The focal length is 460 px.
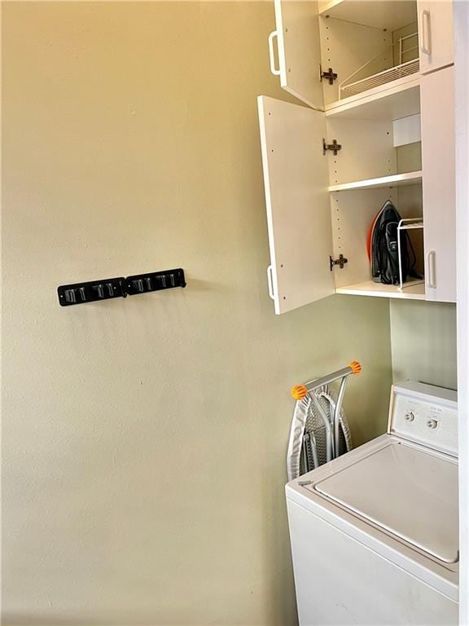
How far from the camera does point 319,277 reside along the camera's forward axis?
5.21 ft

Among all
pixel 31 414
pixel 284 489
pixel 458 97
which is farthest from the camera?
pixel 284 489

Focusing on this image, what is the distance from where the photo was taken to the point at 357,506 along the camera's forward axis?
1.42 meters

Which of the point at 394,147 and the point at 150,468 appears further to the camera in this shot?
the point at 394,147

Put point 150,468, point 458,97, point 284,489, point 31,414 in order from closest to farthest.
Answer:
point 458,97 → point 31,414 → point 150,468 → point 284,489

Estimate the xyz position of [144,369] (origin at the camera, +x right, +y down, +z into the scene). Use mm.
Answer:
(-273, 172, 1399)

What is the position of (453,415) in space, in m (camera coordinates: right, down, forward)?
(0.77, 0.36, 1.63)

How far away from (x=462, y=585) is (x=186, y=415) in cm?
93

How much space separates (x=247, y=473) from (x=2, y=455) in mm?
835

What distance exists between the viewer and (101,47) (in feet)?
4.11

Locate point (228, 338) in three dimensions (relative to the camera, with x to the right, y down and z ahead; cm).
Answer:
(-2, 9, 158)

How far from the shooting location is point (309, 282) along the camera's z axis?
1.54 m

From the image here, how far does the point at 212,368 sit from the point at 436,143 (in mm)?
951

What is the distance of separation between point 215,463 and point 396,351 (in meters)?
1.02

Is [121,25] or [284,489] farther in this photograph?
[284,489]

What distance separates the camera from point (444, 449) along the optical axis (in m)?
1.65

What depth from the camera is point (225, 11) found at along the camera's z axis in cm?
147

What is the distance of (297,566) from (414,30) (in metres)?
2.00

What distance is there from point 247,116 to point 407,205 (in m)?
0.78

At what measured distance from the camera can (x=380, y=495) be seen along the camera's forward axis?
4.84 feet

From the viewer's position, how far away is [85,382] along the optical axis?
4.25ft

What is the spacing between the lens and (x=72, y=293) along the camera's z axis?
1.23m

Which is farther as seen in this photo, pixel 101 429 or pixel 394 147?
pixel 394 147
